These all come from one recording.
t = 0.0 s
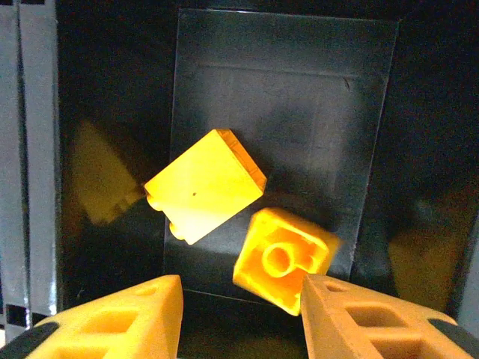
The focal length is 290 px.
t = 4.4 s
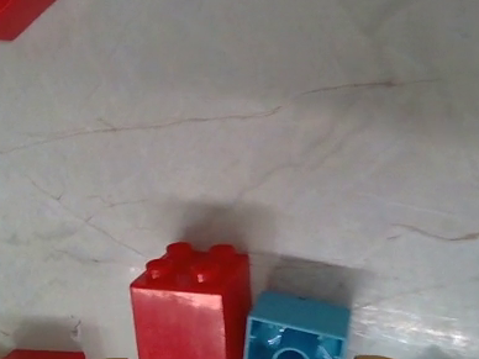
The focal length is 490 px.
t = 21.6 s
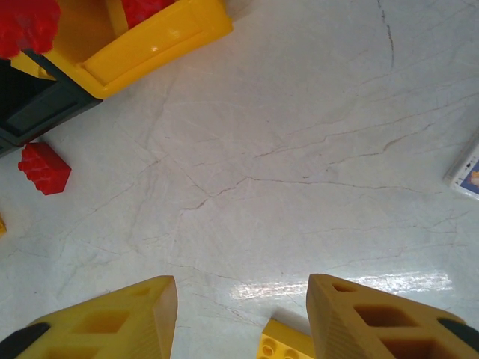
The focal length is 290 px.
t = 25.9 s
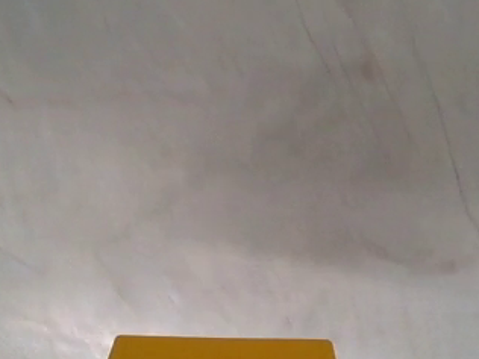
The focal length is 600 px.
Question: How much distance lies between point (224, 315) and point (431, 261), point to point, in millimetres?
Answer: 57 mm.

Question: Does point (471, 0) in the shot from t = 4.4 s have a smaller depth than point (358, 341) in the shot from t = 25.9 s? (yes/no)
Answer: Yes.

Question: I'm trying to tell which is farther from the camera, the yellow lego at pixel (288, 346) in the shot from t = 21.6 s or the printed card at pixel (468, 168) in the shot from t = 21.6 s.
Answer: The yellow lego.

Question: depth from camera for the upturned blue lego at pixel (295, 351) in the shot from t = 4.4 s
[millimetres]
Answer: 160 mm.

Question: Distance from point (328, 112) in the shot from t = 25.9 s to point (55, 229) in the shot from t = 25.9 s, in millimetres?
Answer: 83 mm.

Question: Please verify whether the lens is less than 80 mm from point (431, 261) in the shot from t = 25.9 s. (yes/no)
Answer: No.

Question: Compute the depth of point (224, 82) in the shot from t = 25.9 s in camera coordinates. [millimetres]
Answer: 157 mm.

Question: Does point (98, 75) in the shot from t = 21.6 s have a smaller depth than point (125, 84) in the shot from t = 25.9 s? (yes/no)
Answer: No.

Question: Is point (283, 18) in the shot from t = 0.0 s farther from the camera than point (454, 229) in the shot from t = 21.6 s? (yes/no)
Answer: No.

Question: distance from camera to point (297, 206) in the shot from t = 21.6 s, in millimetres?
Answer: 200 mm.

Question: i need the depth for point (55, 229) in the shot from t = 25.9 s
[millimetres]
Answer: 170 mm.

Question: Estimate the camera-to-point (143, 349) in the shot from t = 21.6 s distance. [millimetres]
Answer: 65 mm.

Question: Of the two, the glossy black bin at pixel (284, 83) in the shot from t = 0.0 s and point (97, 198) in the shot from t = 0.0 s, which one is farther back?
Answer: The glossy black bin at pixel (284, 83) in the shot from t = 0.0 s.

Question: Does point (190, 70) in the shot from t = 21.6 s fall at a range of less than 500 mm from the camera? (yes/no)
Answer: Yes.

